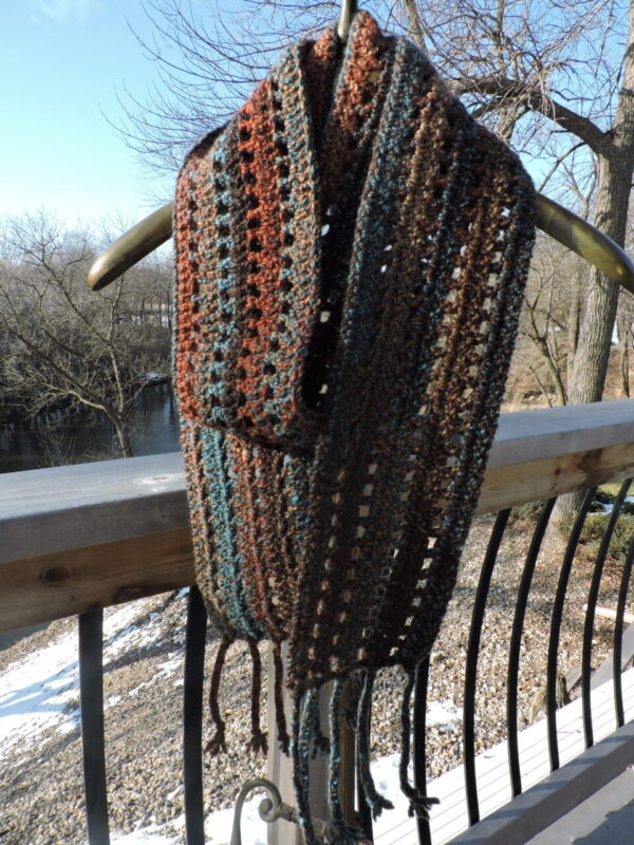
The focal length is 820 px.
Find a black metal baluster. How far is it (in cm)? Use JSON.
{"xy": [473, 663], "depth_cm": 178.5}
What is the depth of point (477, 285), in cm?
114.2
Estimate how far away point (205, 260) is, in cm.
115.6
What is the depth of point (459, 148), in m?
1.14
